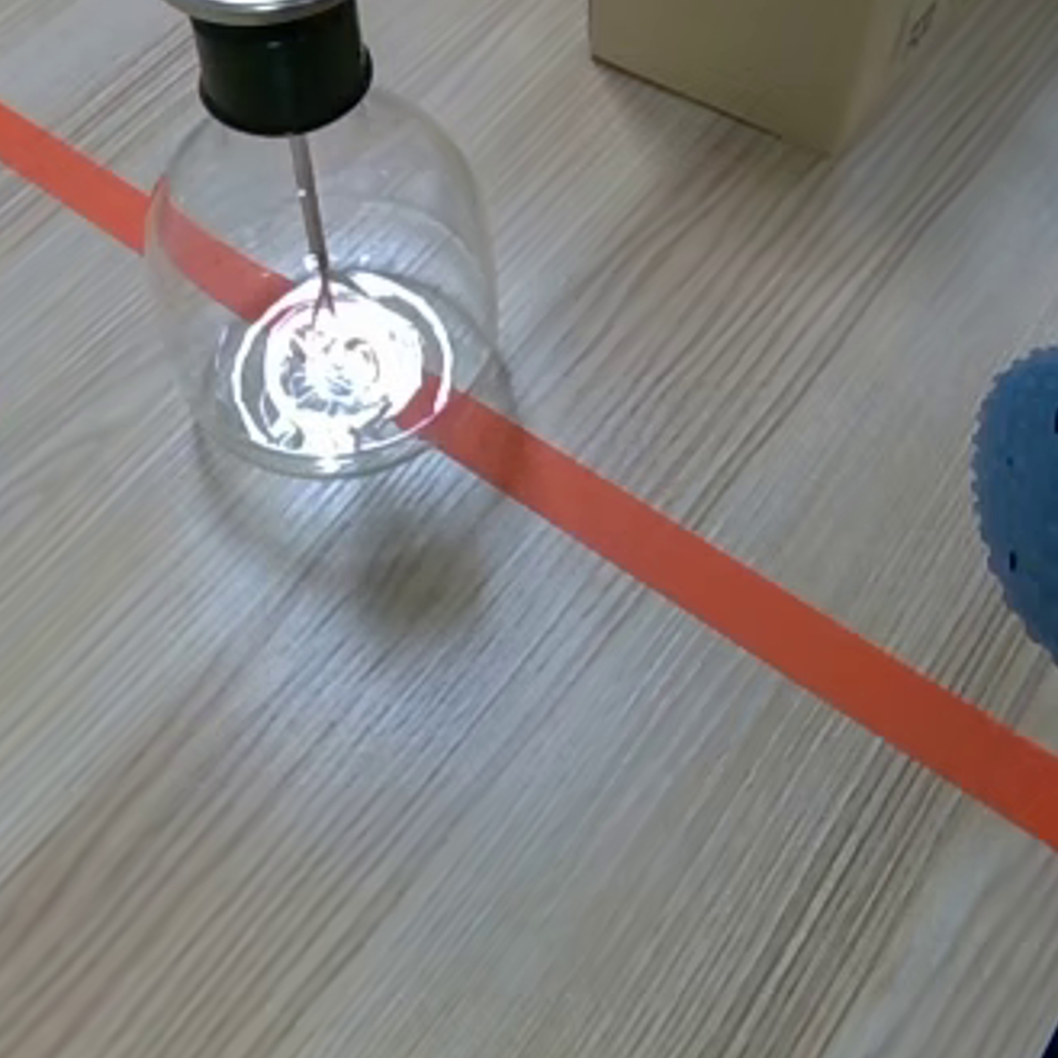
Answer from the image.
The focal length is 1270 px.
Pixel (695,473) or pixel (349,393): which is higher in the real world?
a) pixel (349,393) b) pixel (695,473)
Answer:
a
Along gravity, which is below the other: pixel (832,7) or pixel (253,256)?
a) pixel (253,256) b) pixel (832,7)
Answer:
b
